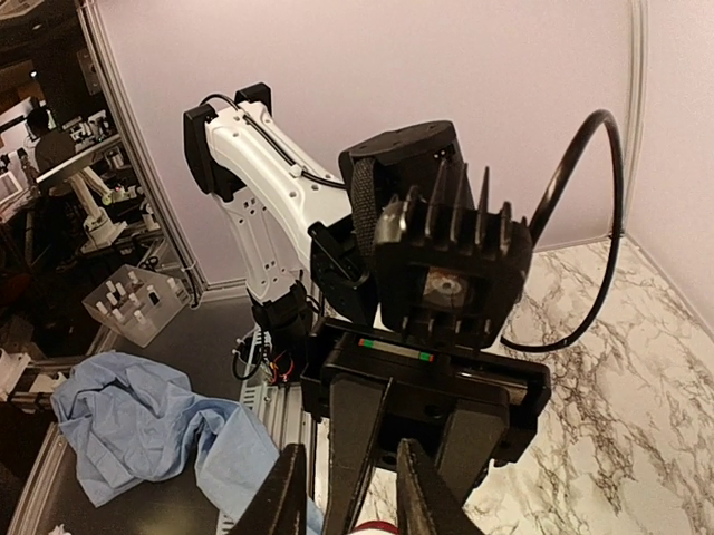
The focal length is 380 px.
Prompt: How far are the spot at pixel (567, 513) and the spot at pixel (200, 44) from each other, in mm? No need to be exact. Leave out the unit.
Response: 902

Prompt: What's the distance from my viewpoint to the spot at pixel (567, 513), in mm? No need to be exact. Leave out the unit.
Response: 347

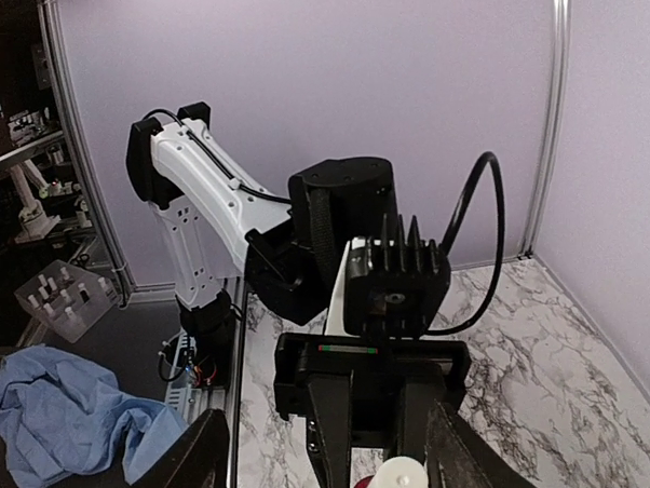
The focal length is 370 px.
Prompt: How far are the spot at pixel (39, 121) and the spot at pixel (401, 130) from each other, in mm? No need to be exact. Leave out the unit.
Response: 934

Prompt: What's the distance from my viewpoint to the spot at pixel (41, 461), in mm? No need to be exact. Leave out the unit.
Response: 411

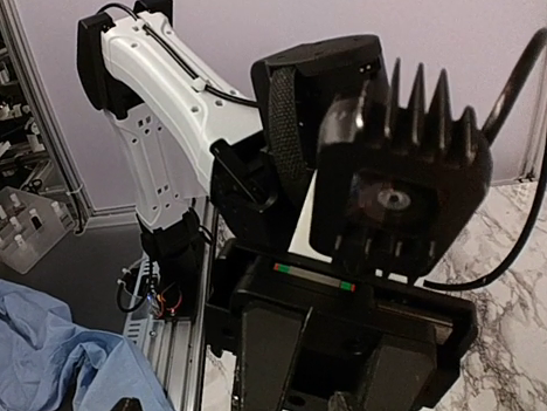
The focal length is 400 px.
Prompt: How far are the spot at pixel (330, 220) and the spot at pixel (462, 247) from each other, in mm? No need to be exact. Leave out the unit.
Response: 639

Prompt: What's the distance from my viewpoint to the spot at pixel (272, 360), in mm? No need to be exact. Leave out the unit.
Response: 117

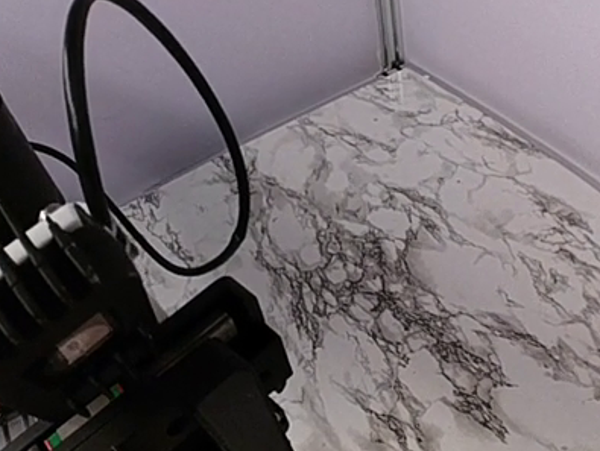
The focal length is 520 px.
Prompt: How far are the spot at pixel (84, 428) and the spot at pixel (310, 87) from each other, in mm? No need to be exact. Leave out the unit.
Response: 799

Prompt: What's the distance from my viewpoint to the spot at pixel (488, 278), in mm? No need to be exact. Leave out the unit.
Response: 538

